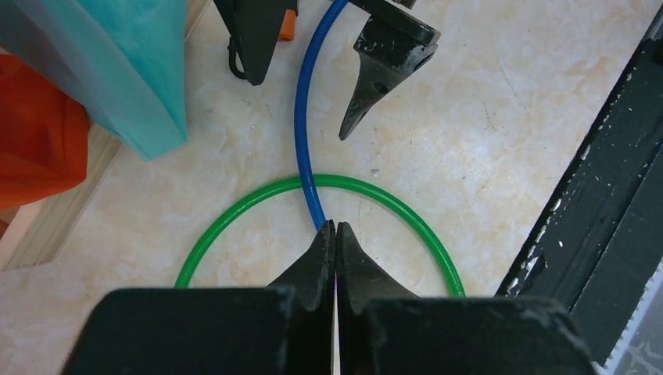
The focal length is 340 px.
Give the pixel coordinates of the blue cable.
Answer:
(301, 117)

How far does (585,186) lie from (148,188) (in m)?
0.44

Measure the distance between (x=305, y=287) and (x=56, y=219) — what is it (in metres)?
0.32

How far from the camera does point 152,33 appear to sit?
0.28 meters

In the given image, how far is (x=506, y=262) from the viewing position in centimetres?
33.6

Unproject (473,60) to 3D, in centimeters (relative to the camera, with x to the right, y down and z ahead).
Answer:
(14.2, -13.2, 34.9)

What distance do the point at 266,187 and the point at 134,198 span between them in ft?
0.43

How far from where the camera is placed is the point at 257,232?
32.8 centimetres

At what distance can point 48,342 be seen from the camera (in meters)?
0.31

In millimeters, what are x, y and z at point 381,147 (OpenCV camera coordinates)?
(44, -40, 339)

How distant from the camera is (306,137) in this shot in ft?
1.10

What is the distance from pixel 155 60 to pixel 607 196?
446 millimetres

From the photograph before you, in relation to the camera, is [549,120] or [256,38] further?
[549,120]

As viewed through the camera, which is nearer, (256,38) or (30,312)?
(256,38)

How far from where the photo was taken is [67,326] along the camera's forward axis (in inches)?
12.40

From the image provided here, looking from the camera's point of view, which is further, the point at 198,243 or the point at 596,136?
the point at 596,136

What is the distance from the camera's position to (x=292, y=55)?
34.2cm

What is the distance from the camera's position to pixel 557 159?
0.34 meters
